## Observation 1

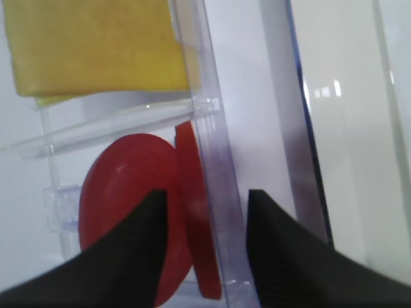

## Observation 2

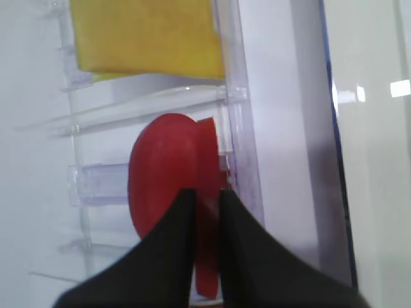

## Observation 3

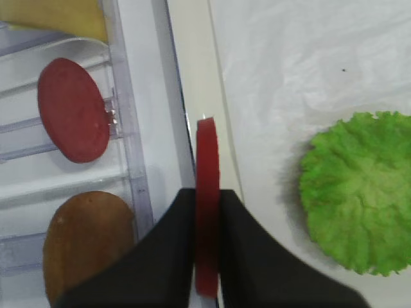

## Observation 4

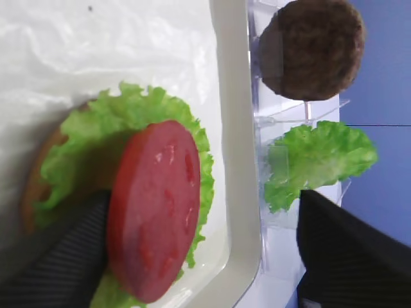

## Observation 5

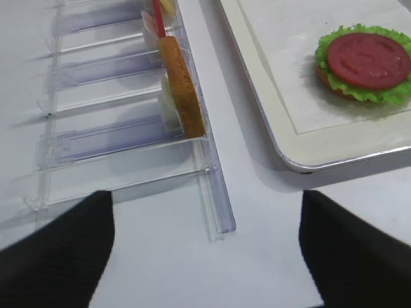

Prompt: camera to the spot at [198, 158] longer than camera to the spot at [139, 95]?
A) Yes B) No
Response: B

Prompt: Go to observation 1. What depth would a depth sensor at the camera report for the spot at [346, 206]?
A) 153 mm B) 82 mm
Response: A

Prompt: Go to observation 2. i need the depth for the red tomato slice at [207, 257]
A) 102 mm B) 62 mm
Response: A

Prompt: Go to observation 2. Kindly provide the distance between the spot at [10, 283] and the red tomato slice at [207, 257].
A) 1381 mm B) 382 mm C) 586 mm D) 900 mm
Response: B

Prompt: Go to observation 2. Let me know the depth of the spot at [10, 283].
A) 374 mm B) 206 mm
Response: A

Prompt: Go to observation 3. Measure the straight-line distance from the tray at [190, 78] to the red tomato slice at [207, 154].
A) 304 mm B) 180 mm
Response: B

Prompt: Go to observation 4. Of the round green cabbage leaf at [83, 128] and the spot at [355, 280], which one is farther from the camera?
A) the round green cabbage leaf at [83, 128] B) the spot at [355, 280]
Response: A

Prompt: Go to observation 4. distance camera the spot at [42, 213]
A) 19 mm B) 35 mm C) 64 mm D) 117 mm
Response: D

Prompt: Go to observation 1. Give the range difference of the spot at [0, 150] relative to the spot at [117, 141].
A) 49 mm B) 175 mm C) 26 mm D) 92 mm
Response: B

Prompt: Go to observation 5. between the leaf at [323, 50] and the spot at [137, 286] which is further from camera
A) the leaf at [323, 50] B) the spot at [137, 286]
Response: A

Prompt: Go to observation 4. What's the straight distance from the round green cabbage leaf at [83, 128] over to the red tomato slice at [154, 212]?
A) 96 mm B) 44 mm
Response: B

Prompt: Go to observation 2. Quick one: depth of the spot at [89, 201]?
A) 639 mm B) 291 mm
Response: B

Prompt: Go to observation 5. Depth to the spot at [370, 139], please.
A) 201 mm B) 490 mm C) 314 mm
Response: C

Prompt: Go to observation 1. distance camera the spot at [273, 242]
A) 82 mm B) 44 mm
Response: A

